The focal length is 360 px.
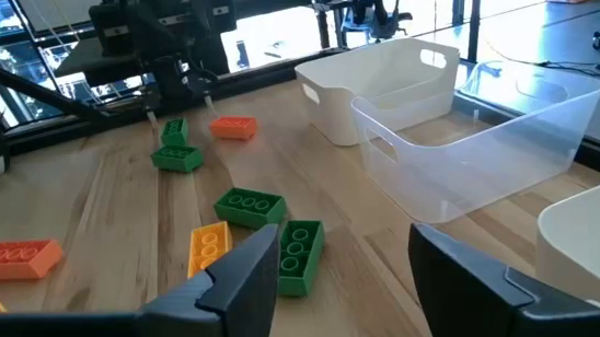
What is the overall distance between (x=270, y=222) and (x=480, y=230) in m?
0.182

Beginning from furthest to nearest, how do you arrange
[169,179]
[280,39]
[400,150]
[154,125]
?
[280,39], [154,125], [169,179], [400,150]

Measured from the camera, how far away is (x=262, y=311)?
0.083m

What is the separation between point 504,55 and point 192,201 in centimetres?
375.4

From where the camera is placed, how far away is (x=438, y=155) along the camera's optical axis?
25.8 centimetres

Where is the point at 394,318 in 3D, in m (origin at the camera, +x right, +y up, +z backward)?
(0.065, -0.102, -0.234)

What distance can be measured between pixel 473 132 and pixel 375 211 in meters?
0.192

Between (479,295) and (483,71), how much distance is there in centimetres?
48.3

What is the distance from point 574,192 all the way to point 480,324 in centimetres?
32.5

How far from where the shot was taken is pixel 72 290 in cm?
31.3

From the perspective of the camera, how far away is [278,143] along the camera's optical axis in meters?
0.495

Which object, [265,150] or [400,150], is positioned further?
[265,150]

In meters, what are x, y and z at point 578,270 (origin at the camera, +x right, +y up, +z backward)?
(0.123, -0.045, -0.149)

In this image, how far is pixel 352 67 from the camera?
0.543 meters

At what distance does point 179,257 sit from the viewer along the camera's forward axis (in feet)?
1.069

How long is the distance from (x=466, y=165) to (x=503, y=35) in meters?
4.385

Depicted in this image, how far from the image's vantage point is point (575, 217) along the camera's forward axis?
0.616ft

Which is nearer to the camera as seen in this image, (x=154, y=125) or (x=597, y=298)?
(x=597, y=298)

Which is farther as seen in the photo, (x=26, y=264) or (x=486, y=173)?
(x=26, y=264)

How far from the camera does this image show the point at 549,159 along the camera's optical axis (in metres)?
0.312

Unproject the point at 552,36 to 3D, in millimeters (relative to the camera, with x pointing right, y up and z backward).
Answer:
(2624, 1373, -3569)

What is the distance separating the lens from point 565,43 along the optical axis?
3351 millimetres

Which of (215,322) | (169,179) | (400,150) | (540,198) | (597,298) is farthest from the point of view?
(169,179)
